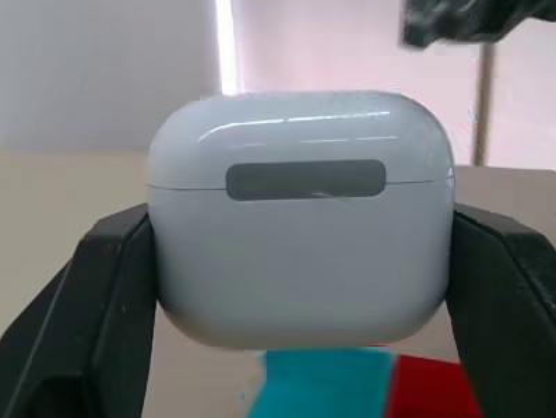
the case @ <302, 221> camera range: 8.7 cm
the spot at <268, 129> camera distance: 8.3 cm
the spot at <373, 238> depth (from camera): 8.9 cm
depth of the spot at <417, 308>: 9.2 cm
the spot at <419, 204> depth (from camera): 8.8 cm
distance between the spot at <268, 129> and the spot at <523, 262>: 4.0 cm
